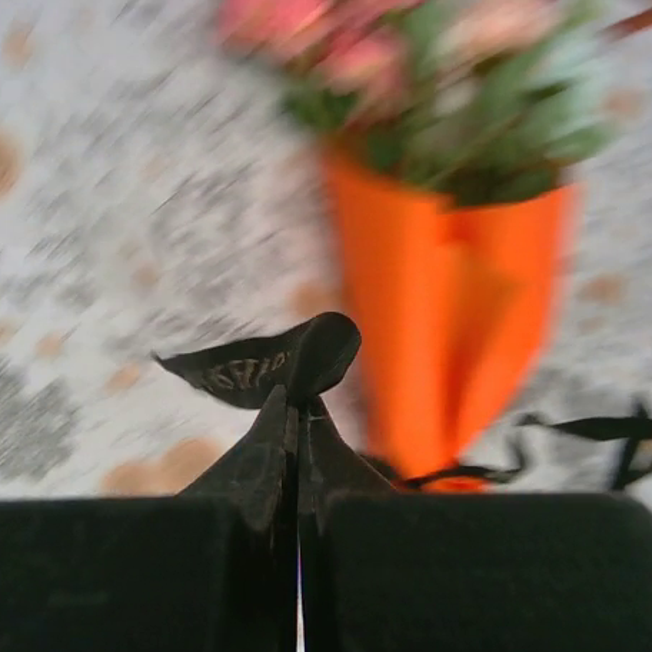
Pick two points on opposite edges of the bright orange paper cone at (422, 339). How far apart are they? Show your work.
Real size: about 19.5 cm
Edges: (401, 472), (445, 196)
Size in the image = sqrt((445 - 401)^2 + (472 - 196)^2) = 279 px
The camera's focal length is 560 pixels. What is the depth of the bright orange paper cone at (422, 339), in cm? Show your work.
Depth = focal length * real size / size in the image = 560 * 19.5 / 279 = 39.1 cm
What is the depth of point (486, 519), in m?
0.03
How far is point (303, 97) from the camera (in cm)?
37.6
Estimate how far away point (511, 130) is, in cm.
41.2
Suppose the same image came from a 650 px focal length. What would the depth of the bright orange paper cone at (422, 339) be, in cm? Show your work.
Depth = focal length * real size / size in the image = 650 * 19.5 / 279 = 45.4 cm
